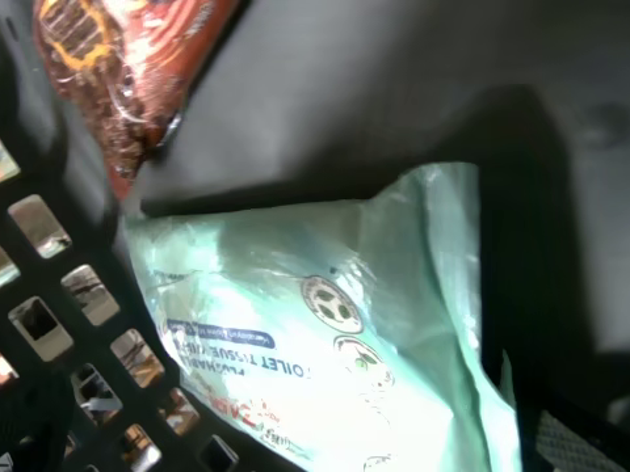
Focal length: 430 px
**What is the up/down distance the TCP must travel in the tool frame to align with the pale green pack?
[1] up 2cm
[2] down 2cm**
1

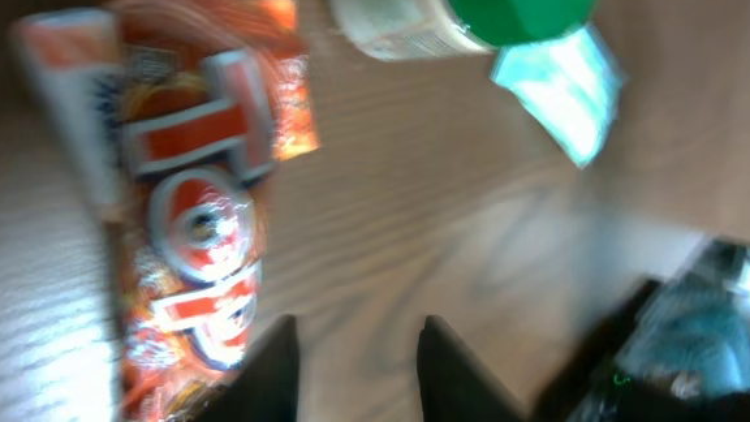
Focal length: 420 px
**What is the up/down distance the TCP must travel in the tool frame to align with the duller orange packet at x=216, y=103?
[1] down 4cm
[2] up 4cm**
2

